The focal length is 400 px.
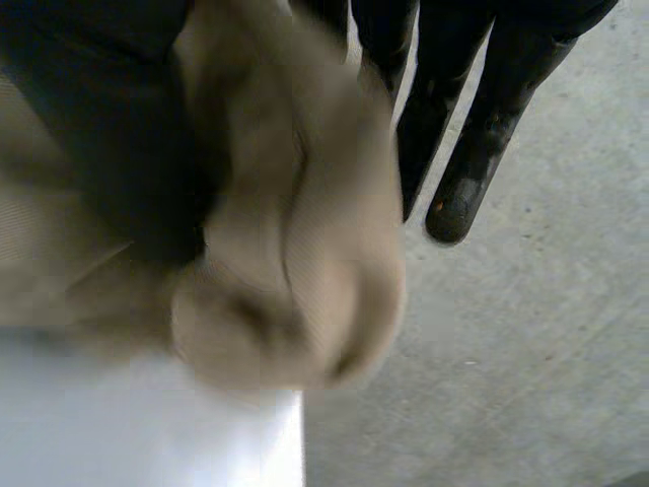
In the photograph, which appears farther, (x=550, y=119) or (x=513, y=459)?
(x=513, y=459)

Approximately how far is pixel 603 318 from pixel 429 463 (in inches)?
16.38

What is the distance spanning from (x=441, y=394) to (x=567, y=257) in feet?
1.000

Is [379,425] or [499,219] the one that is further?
[379,425]

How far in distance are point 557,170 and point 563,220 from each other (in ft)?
0.251

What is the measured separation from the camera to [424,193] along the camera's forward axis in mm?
529

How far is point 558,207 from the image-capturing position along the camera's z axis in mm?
547

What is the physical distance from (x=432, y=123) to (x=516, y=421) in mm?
757

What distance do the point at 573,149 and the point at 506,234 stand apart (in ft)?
0.449

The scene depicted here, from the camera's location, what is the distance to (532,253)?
0.575 metres

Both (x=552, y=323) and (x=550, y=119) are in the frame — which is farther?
(x=552, y=323)

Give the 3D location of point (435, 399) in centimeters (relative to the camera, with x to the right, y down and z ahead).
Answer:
(20.0, 27.7, 69.4)

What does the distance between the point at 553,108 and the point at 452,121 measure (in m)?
0.127

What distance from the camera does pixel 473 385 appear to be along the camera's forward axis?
0.682m

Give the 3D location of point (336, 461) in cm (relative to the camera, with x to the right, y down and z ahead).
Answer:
(2.9, 42.1, 75.8)

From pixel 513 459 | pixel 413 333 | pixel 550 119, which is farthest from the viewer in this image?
pixel 513 459

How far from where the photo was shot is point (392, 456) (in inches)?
29.78

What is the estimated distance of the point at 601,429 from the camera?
0.746 meters

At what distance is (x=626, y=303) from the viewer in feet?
2.044

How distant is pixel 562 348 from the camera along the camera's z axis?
2.150 ft

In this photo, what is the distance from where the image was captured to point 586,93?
1.594 ft

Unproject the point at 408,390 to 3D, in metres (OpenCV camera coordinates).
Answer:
(0.149, 0.256, 0.681)

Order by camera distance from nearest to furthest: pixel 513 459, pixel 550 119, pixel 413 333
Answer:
pixel 550 119, pixel 413 333, pixel 513 459
